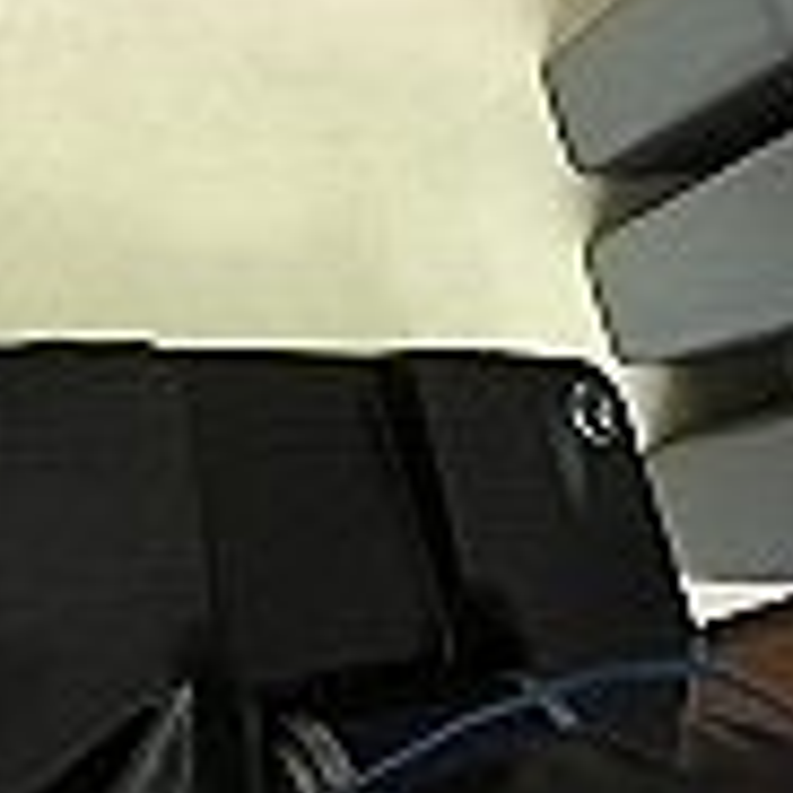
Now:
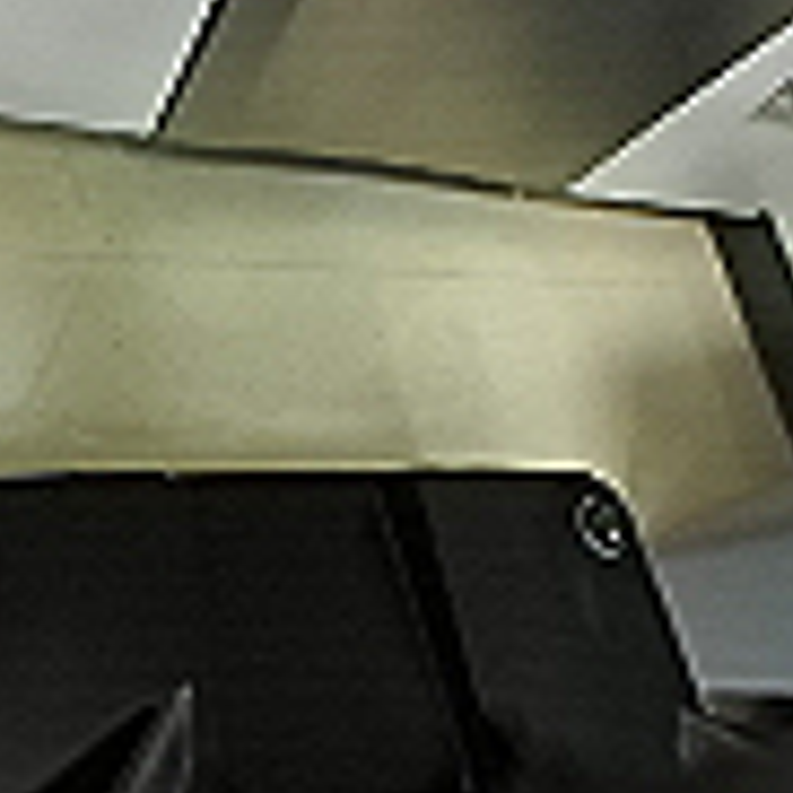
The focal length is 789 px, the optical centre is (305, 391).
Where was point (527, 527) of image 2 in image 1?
[520, 411]
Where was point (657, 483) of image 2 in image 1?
[654, 381]
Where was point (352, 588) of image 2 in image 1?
[344, 466]
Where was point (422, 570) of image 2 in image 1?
[414, 451]
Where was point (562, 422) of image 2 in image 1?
[562, 317]
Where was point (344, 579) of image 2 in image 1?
[335, 457]
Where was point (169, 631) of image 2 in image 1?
[161, 499]
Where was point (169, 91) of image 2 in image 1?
out of view
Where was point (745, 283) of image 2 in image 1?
hidden
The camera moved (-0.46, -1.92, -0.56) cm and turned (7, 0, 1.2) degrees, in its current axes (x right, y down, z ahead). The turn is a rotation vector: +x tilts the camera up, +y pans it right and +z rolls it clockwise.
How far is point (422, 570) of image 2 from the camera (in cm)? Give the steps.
In image 1: (414, 451)
Lens distortion: small
Without the rotation = (414, 451) rotated by (-7, 0, -1.2) degrees = (418, 547)
Shift in y = 547 - 570 = -23 px
Pixels from centre = 547 - 391 = 156 px
Depth = (focal length · move down - pixels from centre · move ahead) / shift = (789 · (-1.92) - 156 · (-0.56)) / (-23) = (-1514.88 - (-87.36)) / (-23) = -1427.52 / (-23) = 62.1 cm
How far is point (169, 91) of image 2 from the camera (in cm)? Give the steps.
In image 1: out of view, so can't triangulate
Depth ≈ 80.5 cm
